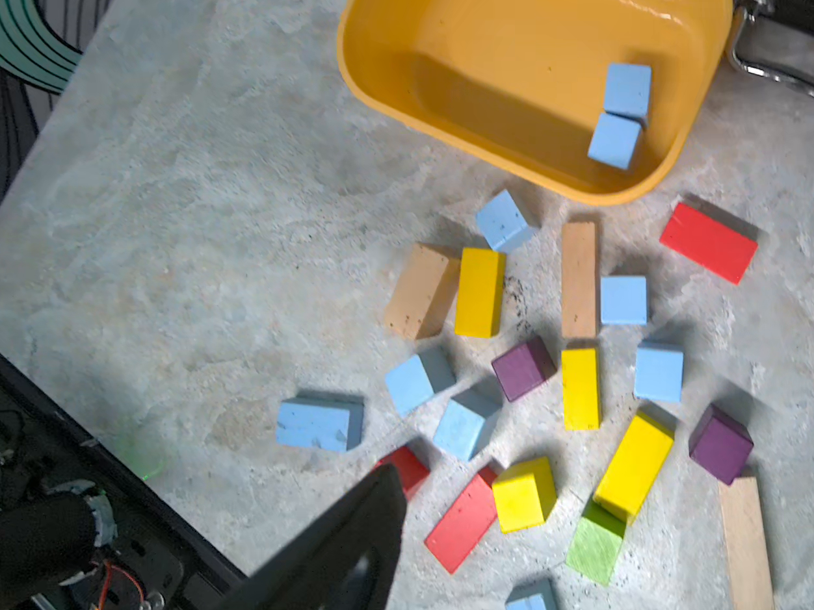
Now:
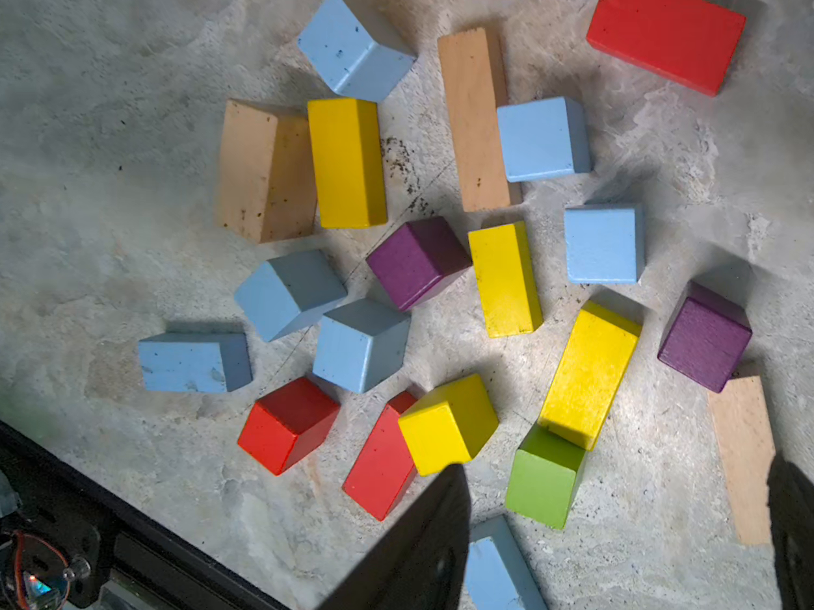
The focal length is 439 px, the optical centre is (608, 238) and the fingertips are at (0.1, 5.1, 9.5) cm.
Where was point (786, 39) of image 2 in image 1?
[780, 256]
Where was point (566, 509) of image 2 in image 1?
[610, 573]
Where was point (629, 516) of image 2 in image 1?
[650, 587]
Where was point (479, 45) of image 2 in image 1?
[589, 232]
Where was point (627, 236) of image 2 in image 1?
[676, 370]
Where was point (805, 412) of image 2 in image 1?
[785, 510]
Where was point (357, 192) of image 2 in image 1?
[487, 312]
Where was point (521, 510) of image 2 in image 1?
[578, 571]
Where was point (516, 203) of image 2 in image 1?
[596, 334]
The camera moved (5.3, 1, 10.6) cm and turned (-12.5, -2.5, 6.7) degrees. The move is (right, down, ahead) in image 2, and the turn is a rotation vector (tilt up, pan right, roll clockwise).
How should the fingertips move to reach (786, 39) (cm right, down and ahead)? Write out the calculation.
Match in image 1: (780, 256)
Lens distortion: small, but non-square pixels can throw off triangulation
Depth by eye ≈ 18.4 cm
Right of the camera ≈ 7.4 cm
Down from the camera ≈ -7.8 cm
Offset = (right, down, depth) − fingertips = (7.4, -7.8, 18.4) − (0.1, 5.1, 9.5) = (7.3, -12.9, 8.9) cm
Between the fingers? no
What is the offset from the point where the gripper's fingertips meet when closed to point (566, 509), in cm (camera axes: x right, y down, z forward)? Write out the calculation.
Match in image 1: (610, 573)
Lens distortion: small
Corrected for the turn = (610, 573) rotated by (12.5, 2.5, -6.7) degrees = (657, 439)
Parallax in x = 657 − 566 = 91 px
Pixels from centre = 657 − 608 = 49 px
Depth = (focal length × move right − pixels from centre × move ahead) ÷ parallax = (439 × 5.3 − 49 × 10.6) ÷ 91 = (2326.7 − 519.4) ÷ 91 = 1807.3 ÷ 91 = 19.9 cm
Right of the camera ≈ -1.9 cm
Down from the camera ≈ 11.5 cm
Offset = (right, down, depth) − fingertips = (-1.9, 11.5, 19.9) − (0.1, 5.1, 9.5) = (-2.0, 6.4, 10.4) cm
Between the fingers? no
